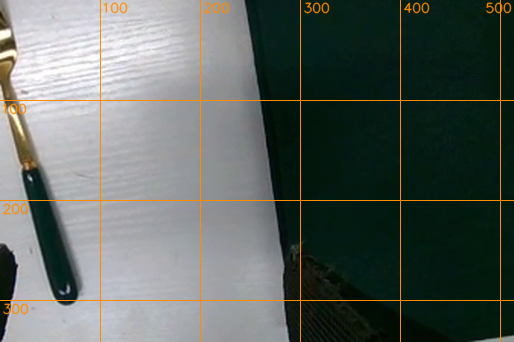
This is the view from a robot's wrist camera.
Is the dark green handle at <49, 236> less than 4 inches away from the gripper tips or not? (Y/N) N
